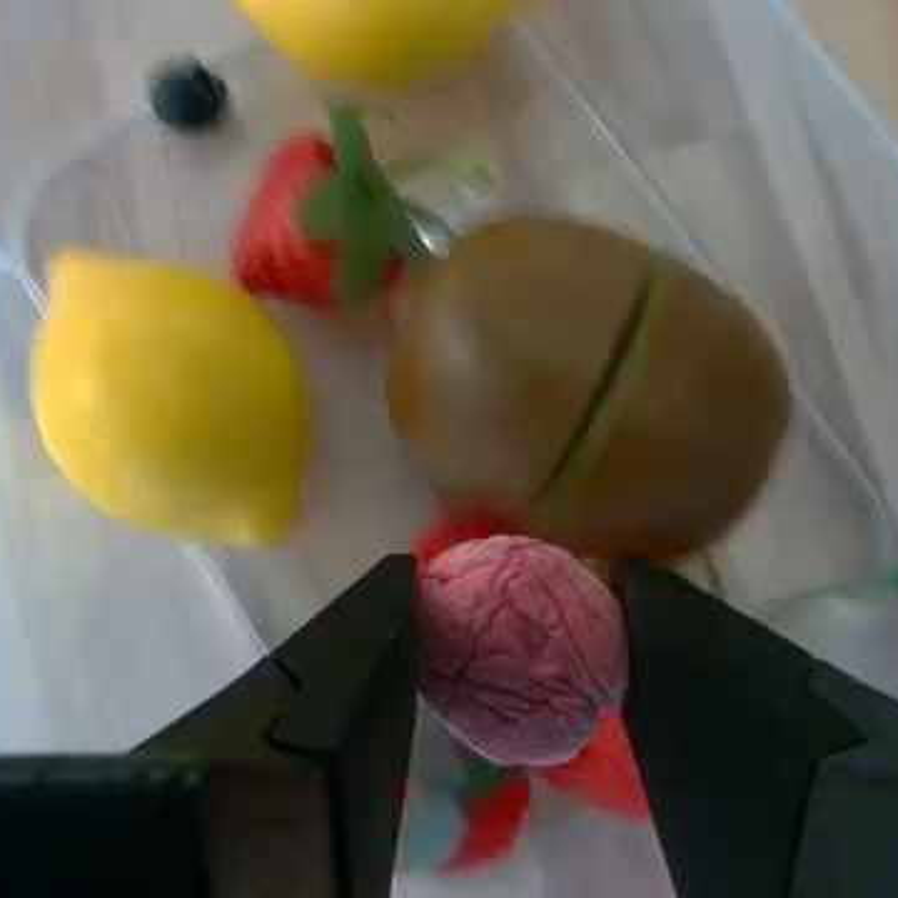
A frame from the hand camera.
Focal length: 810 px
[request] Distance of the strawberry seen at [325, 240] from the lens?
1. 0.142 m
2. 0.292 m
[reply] 1.
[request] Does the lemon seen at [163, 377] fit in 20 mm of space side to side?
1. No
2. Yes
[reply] 1.
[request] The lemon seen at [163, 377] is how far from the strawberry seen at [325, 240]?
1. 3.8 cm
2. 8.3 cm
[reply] 1.
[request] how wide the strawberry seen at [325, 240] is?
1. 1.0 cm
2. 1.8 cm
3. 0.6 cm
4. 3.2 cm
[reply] 4.
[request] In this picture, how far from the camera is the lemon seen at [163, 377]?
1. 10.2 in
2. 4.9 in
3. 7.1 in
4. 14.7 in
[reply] 2.
